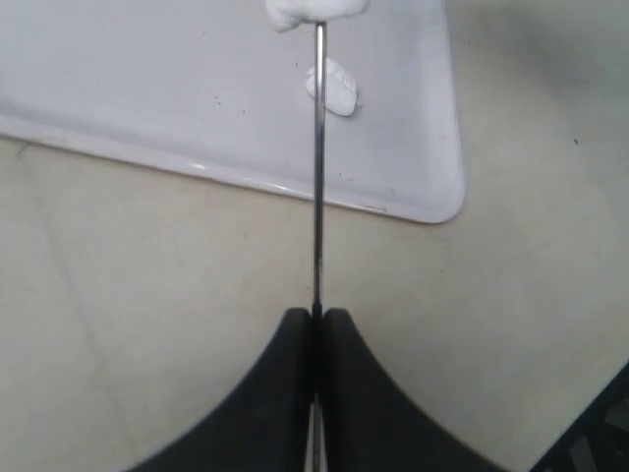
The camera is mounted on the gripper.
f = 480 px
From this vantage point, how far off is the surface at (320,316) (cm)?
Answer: 11.0 cm
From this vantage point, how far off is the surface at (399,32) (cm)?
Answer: 31.0 cm
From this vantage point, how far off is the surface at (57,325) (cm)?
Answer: 16.8 cm
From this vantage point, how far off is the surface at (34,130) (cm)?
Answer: 17.9 cm
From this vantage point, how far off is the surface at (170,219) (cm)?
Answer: 19.9 cm
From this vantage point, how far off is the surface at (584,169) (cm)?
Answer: 37.5 cm
